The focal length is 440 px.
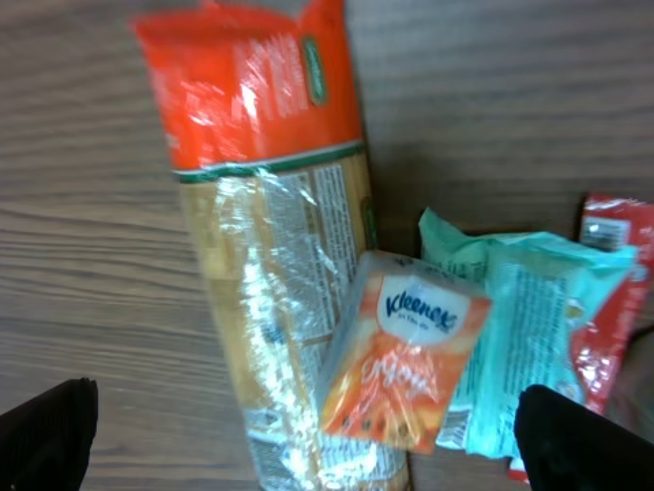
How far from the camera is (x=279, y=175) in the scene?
0.169m

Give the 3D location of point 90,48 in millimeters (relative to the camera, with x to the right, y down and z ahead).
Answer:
(-110, -92, 199)

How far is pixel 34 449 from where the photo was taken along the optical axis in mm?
73

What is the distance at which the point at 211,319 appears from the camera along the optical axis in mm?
239

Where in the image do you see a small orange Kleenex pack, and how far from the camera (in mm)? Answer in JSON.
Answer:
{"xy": [399, 347], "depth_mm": 171}

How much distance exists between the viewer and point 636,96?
0.178 metres

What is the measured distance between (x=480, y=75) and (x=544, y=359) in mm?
119

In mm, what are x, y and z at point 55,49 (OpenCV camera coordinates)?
(-129, -93, 201)

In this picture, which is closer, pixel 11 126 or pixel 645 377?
pixel 645 377

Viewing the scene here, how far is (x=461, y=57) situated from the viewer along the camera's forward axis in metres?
0.181

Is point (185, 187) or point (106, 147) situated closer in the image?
point (185, 187)

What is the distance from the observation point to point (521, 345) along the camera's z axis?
0.620 ft

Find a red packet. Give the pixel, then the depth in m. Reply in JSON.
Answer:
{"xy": [623, 292], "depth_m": 0.187}

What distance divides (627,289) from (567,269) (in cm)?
3.6

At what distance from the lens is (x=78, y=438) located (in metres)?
0.086

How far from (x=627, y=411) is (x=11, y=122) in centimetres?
31.8

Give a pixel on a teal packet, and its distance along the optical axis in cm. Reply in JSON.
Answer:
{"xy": [529, 328], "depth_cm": 18.4}

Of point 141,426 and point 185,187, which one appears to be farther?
point 141,426

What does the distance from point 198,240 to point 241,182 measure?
0.042 metres

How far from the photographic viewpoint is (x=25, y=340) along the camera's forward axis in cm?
26.1
